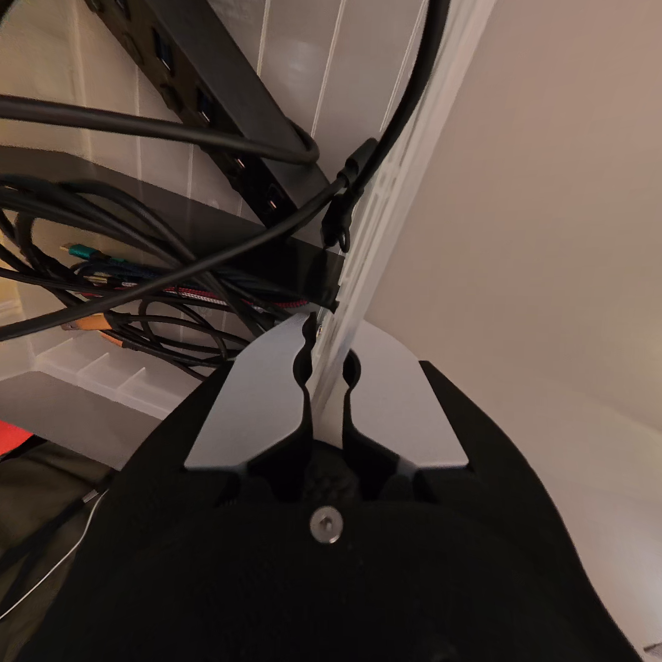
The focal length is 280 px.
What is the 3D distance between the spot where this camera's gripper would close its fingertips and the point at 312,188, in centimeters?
6.1

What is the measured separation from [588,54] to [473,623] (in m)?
0.198

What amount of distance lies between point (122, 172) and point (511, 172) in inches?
9.05

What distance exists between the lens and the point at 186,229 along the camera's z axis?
0.426 feet

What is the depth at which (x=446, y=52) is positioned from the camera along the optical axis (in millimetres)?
74

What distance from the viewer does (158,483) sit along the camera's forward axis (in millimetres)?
60

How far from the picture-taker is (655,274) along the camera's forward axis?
0.487 ft

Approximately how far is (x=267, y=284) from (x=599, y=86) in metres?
0.168

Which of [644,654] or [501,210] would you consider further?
[644,654]

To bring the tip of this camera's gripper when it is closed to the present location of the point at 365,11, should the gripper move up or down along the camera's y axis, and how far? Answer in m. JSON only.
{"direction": "up", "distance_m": 0.138}

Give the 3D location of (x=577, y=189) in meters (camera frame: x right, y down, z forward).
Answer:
(0.123, -0.071, 0.139)

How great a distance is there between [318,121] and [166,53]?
70 mm

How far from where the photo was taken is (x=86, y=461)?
389 millimetres

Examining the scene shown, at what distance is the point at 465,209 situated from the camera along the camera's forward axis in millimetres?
152

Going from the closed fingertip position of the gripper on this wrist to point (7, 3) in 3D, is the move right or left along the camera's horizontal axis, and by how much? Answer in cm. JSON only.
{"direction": "left", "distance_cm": 13.9}

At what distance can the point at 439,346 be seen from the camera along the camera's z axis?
19.1cm

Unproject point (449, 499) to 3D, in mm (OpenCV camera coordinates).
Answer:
(24, 35, 58)

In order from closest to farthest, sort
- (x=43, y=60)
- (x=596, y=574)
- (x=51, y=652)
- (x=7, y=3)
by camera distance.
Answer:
(x=51, y=652), (x=7, y=3), (x=43, y=60), (x=596, y=574)

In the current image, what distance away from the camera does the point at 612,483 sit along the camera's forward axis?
0.213 metres

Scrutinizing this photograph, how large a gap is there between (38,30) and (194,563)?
270mm

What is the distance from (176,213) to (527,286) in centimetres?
20.1

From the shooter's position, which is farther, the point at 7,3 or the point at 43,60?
the point at 43,60

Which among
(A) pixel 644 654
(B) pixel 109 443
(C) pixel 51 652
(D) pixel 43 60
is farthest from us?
(A) pixel 644 654

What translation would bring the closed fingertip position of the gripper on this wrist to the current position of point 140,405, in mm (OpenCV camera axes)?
(-143, 64, 65)

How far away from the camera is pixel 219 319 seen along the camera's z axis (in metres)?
0.208

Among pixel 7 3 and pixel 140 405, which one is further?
pixel 140 405

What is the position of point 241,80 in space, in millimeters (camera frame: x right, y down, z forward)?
(-36, -100, 111)
